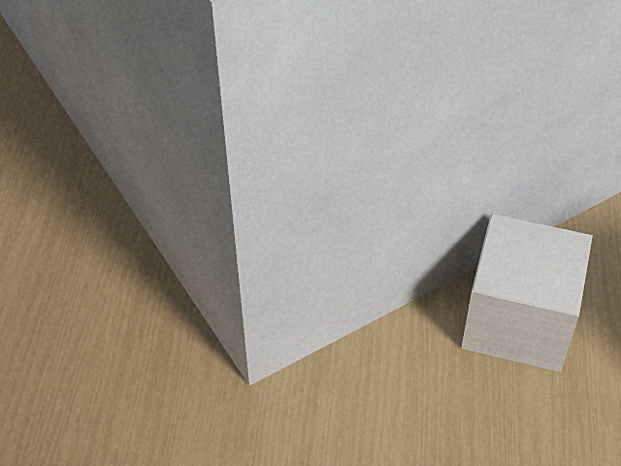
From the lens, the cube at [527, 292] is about 47.0 cm away.
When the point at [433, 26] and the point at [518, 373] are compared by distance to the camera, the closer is the point at [433, 26].
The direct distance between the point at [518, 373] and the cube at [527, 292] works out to 4.8 cm.
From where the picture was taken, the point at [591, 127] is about 50.4 cm away.
